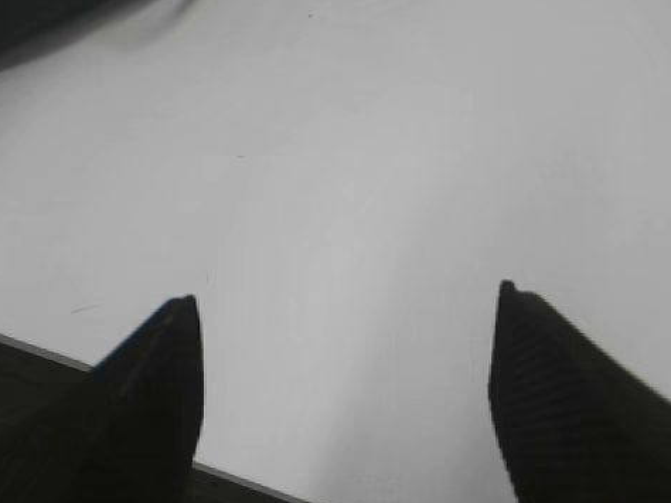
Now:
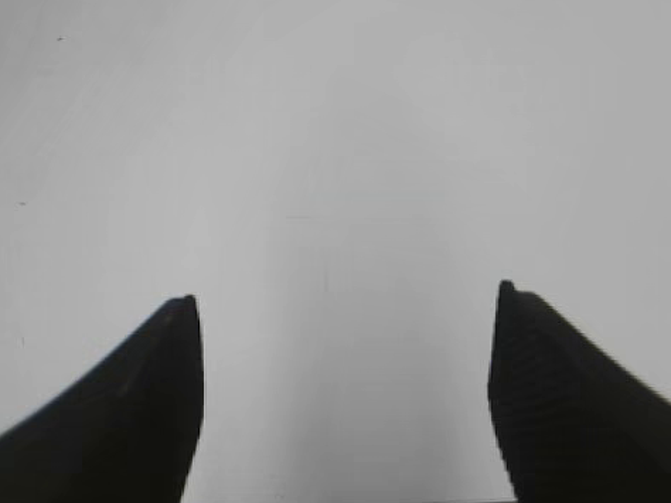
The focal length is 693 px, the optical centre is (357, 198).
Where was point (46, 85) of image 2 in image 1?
[287, 53]
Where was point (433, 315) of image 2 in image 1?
hidden
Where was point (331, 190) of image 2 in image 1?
[525, 230]
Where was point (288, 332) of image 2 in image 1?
[443, 355]
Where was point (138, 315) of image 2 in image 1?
[309, 289]
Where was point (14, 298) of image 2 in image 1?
[209, 237]
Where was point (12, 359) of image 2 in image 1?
[192, 291]
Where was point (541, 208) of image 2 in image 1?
out of view
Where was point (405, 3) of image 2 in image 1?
[654, 62]
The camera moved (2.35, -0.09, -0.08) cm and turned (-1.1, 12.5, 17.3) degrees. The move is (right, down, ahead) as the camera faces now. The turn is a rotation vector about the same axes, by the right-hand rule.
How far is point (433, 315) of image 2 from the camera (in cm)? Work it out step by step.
In image 1: hidden, so can't triangulate
Depth by eye: about 35.9 cm
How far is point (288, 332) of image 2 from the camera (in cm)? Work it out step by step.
In image 1: (443, 355)
Lens distortion: small
Corrected for the turn = (443, 355) rotated by (1.1, -12.5, -17.3) degrees = (334, 330)
Disparity in x = 334 - 288 = 46 px
Pixels from centre = 334 - 357 = -23 px
Depth = (focal length * move right - pixels from centre * move ahead) / disparity = (693 * 2.35 - (-23) * (-0.08)) / 46 = (1628.55 - 1.84) / 46 = 1626.71 / 46 = 35.4 cm
